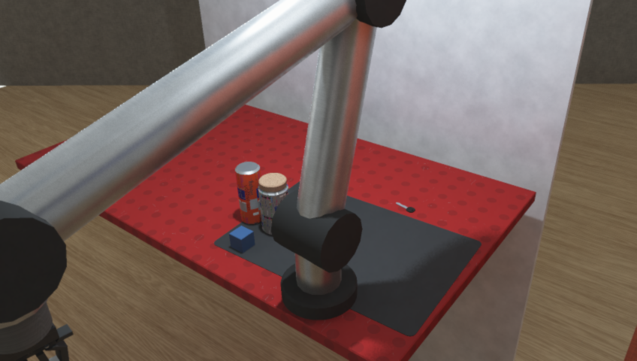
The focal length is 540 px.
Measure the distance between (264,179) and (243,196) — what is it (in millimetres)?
73

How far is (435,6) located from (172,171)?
0.789 meters

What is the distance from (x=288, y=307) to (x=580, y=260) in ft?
6.458

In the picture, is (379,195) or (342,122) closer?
(342,122)

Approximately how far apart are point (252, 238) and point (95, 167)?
596 millimetres

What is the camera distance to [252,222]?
3.895 ft

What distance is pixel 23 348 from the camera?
0.551 metres

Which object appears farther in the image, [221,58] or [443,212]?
[443,212]

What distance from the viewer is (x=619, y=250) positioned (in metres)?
2.519

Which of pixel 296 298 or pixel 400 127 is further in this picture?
pixel 400 127

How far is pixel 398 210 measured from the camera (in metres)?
1.227

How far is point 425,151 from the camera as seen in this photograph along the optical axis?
152.8 centimetres

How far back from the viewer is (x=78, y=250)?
8.746 ft

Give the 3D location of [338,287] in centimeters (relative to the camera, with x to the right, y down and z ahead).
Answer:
(3.5, 19.0, 95.8)

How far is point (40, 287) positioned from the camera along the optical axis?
51.3 cm

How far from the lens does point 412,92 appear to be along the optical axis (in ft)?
4.833

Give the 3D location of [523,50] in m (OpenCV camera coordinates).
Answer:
(0.470, -0.297, 1.239)
